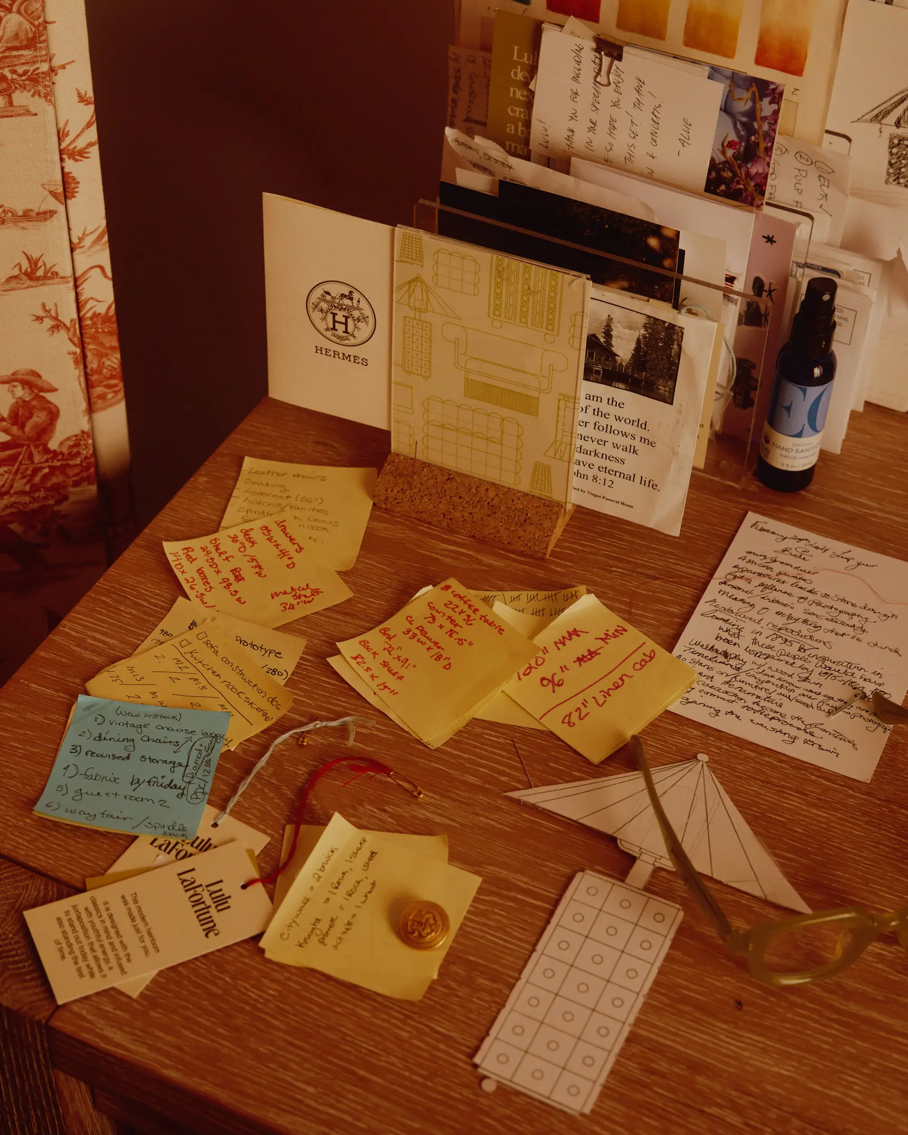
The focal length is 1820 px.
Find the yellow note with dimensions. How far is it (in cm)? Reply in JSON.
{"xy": [365, 910], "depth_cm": 75.5}
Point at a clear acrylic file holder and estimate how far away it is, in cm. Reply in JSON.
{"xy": [682, 292], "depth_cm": 87.0}
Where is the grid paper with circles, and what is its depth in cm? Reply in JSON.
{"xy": [579, 993], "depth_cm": 73.3}
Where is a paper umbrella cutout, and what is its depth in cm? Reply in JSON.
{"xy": [688, 819], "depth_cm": 79.0}
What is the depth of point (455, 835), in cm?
78.3
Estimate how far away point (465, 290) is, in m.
0.86
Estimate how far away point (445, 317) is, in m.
0.88
